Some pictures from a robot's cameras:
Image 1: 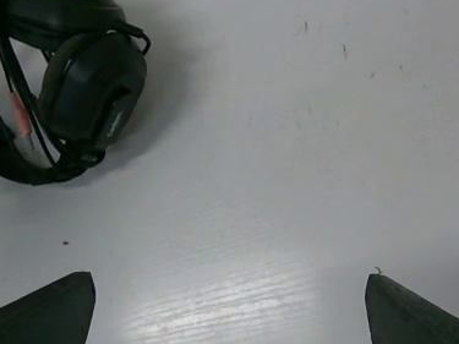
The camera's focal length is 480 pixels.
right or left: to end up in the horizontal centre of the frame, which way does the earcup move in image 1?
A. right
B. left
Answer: A.
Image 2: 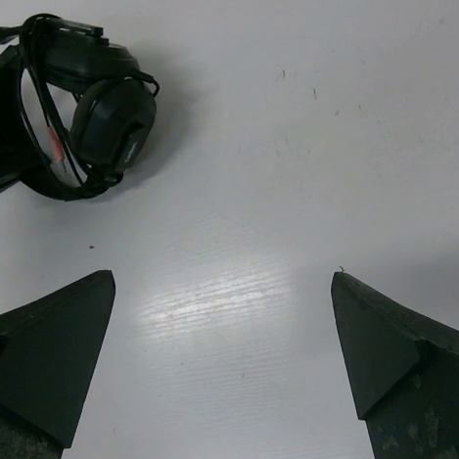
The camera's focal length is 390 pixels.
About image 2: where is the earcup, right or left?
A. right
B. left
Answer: B.
